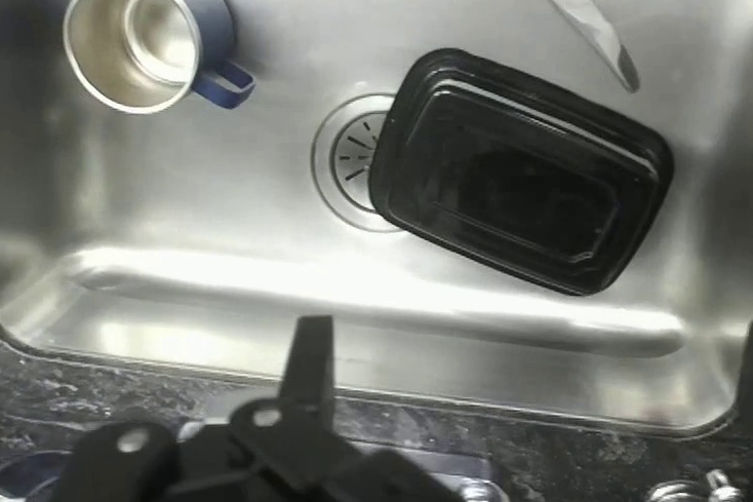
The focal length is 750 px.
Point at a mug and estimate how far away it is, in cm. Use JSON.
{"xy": [146, 25], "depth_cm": 56.1}
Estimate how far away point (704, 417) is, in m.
0.538
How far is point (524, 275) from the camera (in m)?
0.590
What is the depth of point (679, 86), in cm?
55.6
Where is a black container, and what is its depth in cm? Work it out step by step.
Position in the image: (520, 176)
Edges: (385, 118), (648, 228)
Apparent size = sqrt((648 - 385)**2 + (228 - 118)**2) = 285 px
Physical size ~ 21.5 cm
Distance from the camera = focal length * physical size / apparent size = 750 * 21.5 / 285 = 56.6 cm
